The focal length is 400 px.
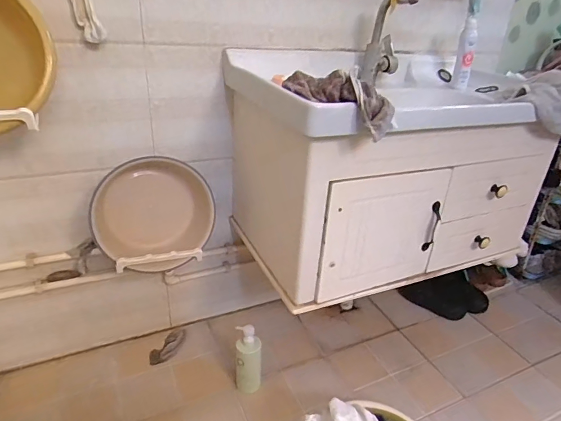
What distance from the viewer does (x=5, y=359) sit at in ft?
3.889

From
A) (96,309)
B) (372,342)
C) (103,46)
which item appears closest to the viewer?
(103,46)

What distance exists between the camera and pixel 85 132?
0.999 m

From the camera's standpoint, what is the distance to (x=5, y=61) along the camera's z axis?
33.46 inches

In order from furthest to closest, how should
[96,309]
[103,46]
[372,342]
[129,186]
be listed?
[372,342], [96,309], [129,186], [103,46]

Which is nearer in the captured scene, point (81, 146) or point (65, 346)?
point (81, 146)

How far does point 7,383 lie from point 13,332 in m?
0.137

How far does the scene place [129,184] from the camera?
3.516 feet

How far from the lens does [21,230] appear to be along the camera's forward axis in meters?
1.030

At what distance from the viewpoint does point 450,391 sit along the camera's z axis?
1.140 m

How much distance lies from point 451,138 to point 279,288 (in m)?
0.575

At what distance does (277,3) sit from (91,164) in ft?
2.040

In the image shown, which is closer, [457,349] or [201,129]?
[201,129]

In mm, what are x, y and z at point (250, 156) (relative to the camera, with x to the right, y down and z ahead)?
(-72, -131, 996)

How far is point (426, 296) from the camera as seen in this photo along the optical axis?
1.522m

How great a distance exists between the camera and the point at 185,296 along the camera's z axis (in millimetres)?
1377

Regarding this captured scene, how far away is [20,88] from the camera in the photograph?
0.885m

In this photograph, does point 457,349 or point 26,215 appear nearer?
point 26,215

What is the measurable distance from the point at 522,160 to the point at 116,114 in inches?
39.26

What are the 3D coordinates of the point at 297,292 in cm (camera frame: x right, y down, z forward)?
(3.9, 18.1, 89.1)

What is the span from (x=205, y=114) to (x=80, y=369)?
0.832m

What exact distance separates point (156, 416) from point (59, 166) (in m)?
0.696

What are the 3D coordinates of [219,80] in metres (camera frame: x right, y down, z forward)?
(-0.158, -0.338, 1.060)
